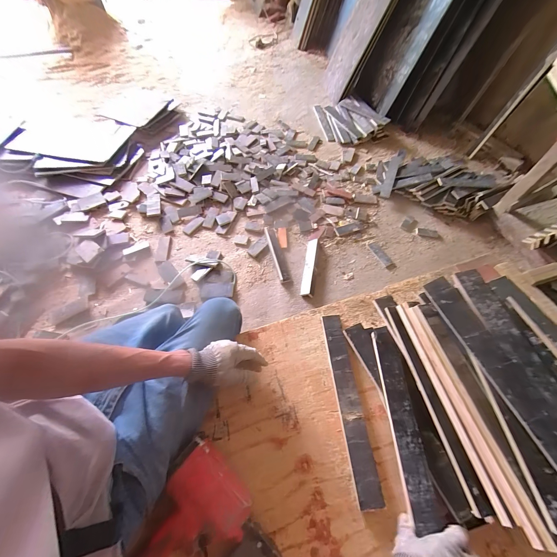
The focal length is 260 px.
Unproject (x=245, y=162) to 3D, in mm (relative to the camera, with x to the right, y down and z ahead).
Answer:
(-251, -888, 1967)

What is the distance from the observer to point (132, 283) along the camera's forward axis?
4.911ft

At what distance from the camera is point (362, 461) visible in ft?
1.64

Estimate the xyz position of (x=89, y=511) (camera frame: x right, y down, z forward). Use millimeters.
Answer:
(-249, 306, 339)

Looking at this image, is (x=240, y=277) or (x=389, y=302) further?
(x=240, y=277)

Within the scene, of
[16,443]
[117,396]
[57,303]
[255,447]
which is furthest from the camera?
[57,303]

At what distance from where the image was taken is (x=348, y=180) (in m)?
1.96

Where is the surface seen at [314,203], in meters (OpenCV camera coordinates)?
(0.256, -0.534, 1.842)

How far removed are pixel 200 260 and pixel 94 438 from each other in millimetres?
1231

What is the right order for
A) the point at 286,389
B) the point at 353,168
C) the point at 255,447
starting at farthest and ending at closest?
the point at 353,168
the point at 286,389
the point at 255,447

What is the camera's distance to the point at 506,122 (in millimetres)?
1938

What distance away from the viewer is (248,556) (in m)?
0.41

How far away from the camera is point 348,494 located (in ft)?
1.60

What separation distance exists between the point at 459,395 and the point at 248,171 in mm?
1916

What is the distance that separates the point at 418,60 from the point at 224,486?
114.22 inches

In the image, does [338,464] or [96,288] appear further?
[96,288]

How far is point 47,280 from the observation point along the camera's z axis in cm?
159.4

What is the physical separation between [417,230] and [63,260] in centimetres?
228.5

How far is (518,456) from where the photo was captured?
1.307 feet

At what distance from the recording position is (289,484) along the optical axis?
0.50 m

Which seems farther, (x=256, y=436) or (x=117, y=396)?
(x=256, y=436)

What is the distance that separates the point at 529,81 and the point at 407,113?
30.90 inches

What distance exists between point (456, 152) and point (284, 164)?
1.46 metres
